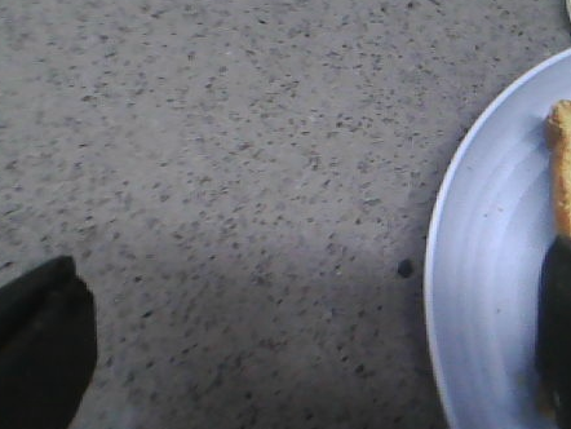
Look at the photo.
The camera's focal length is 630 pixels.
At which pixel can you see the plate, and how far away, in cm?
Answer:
(487, 279), 22.9 cm
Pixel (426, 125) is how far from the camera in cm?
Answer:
25.8
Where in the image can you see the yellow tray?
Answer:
No yellow tray in view.
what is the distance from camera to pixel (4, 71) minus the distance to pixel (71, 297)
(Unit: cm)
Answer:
17.5
